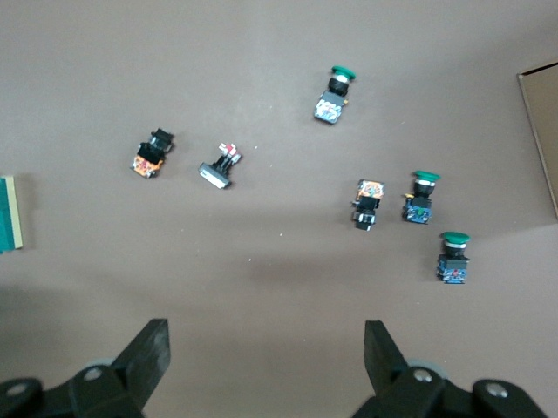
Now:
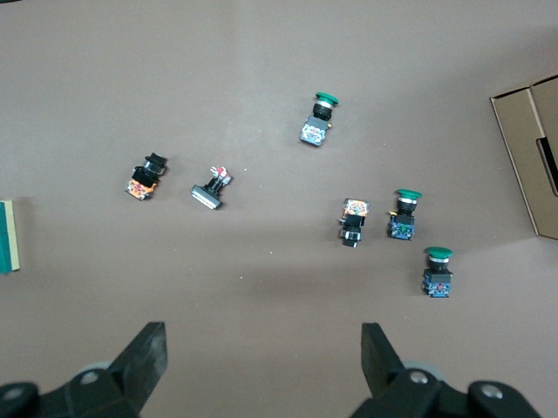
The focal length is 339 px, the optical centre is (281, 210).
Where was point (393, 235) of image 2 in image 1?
[409, 219]
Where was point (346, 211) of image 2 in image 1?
[360, 192]
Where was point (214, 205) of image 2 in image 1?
[222, 184]
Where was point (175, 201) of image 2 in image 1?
[182, 180]
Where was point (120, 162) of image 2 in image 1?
[125, 137]
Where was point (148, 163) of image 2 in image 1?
[154, 139]
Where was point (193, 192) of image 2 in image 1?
[201, 171]
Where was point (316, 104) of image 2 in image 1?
[331, 79]
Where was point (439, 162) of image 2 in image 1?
[460, 143]
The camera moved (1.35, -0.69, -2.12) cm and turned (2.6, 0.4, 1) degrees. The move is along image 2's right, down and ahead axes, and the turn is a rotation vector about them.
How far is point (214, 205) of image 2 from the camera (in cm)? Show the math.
Match in image 1: (222, 184)
Lens distortion: small
Without the rotation = (222, 184) rotated by (-2.6, -0.4, -1) degrees = (219, 200)
Shift in x = 219 − 214 = 5 px, too small to triangulate
Depth ≈ 53.2 cm
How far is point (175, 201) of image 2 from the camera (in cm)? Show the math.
Match in image 1: (182, 180)
Lens distortion: small
Without the rotation = (182, 180) rotated by (-2.6, -0.4, -1) degrees = (179, 197)
Shift in x = 179 − 175 = 4 px, too small to triangulate
Depth ≈ 55.7 cm
